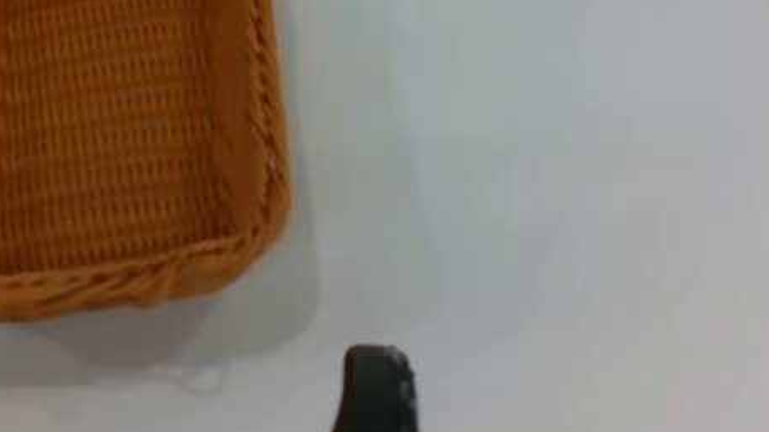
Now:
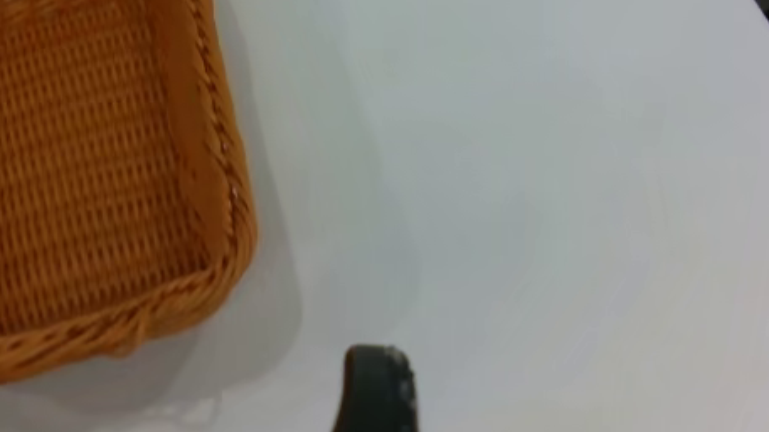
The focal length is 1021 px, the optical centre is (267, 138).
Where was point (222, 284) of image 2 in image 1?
[251, 252]
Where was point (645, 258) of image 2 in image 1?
[668, 287]
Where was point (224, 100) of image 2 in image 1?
[272, 71]
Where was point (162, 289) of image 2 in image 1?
[189, 249]
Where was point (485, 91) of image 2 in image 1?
[529, 102]
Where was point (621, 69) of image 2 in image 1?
[668, 99]
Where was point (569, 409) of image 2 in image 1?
[574, 425]
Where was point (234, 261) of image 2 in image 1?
[265, 230]
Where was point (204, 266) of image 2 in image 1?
[230, 233]
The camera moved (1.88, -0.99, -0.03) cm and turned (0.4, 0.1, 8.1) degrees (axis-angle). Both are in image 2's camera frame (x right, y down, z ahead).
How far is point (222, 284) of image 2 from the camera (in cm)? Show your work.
Match in image 1: (251, 252)
Lens distortion: small
Corrected for the turn = (251, 252) rotated by (-0.4, -0.1, -8.1) degrees = (266, 260)
Parallax in x = 266 - 222 = 44 px
Pixels from centre = 266 - 267 = -1 px
Depth = (focal length * move right - pixels from centre * move ahead) / parallax = (1021 * 1.88 - (-1) * (-0.03)) / 44 = (1919.48 - 0.03) / 44 = 1919.45 / 44 = 43.6 cm
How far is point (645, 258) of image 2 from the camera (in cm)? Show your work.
Match in image 1: (668, 287)
Lens distortion: small
Corrected for the turn = (668, 287) rotated by (-0.4, -0.1, -8.1) degrees = (684, 236)
Parallax in x = 684 - 645 = 39 px
Pixels from centre = 684 - 267 = 417 px
Depth = (focal length * move right - pixels from centre * move ahead) / parallax = (1021 * 1.88 - 417 * (-0.03)) / 39 = (1919.48 - (-12.51)) / 39 = 1931.99 / 39 = 49.5 cm
